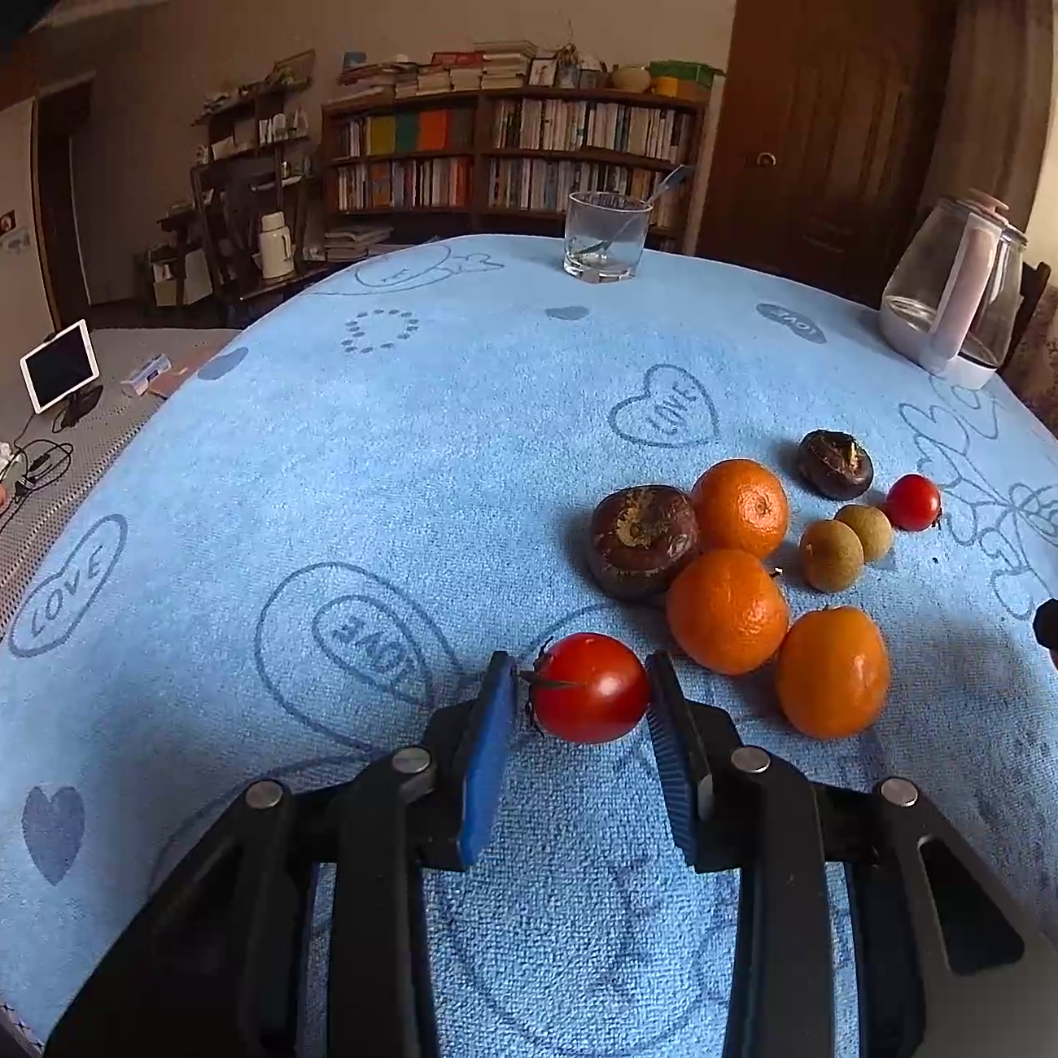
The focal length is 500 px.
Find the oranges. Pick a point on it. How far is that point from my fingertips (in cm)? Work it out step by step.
Where the fingertips would meet: pixel (579, 666), depth ~ 13.1 cm
Oranges: pixel (729, 611), depth ~ 13.6 cm
Forward = object depth - fingertip depth = 13.6 - 13.1 = 0.5 cm
Right of the fingertips ~ 4.2 cm
Down from the fingertips ~ -1.3 cm
Straight-line distance = sqrt(forward**2 + right**2 + down**2) = sqrt(0.5**2 + 4.2**2 + (-1.3)**2) = 4.4 cm
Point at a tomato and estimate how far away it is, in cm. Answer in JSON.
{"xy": [590, 687], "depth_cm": 10.6}
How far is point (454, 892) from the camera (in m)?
0.10
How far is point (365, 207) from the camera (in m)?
1.76
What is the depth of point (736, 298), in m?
0.41
